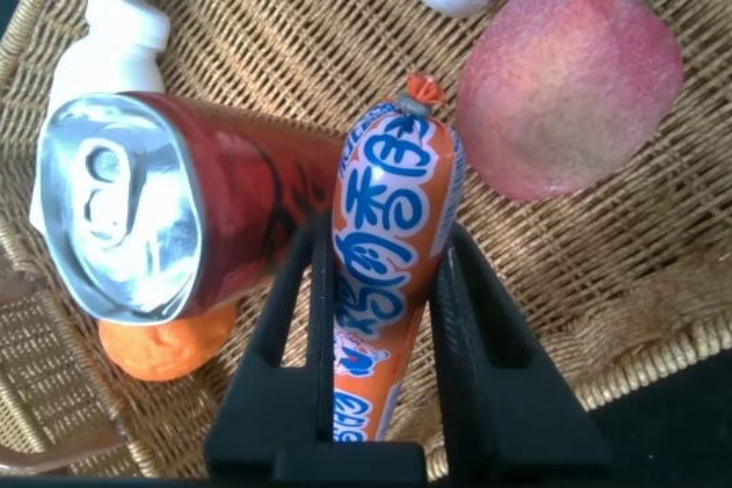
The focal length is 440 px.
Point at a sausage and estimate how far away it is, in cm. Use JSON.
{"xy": [388, 244], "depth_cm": 9.8}
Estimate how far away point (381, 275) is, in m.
0.103
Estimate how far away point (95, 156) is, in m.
0.099
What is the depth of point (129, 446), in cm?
25.3
